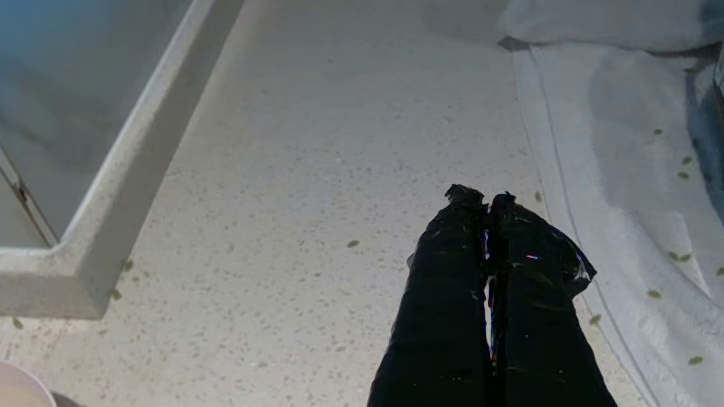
Along the camera's viewing axis, the point at (x=560, y=1) is 59.6 cm out.
Of the two, the point at (x=557, y=373) and the point at (x=261, y=1), the one nearest the camera is the point at (x=557, y=373).
Between the point at (x=243, y=319) and the point at (x=646, y=62), the one lying at greater depth is the point at (x=646, y=62).
